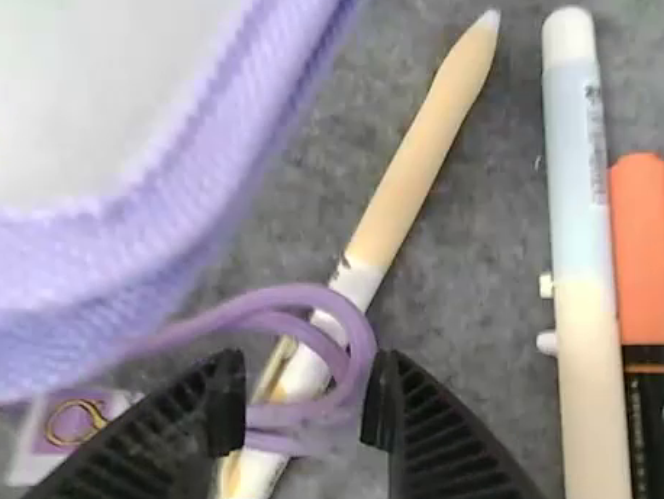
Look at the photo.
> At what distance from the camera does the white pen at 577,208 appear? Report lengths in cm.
approximately 14.5 cm
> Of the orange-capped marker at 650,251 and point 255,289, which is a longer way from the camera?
point 255,289
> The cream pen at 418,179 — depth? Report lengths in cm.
approximately 16.0 cm
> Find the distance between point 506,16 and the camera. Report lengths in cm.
approximately 17.0 cm
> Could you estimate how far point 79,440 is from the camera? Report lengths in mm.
approximately 164 mm
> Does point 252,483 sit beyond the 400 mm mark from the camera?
no
